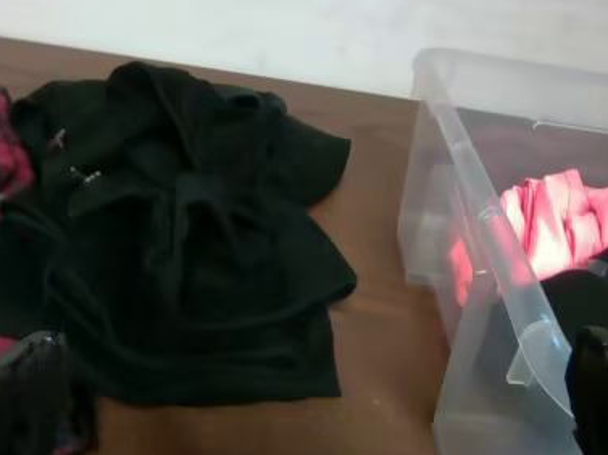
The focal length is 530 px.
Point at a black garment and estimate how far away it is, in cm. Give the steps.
Pixel: (160, 254)
Endpoints: (10, 199), (352, 287)
Size in pixels = √((352 − 10)² + (287 − 199)²) = 353 px
Physical size ≈ 19.3 cm
Depth = focal length × physical size / size in pixels = 530 × 19.3 / 353 = 29.0 cm
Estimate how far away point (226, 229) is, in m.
0.297
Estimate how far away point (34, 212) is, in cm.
27.0
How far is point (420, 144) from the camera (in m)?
0.327
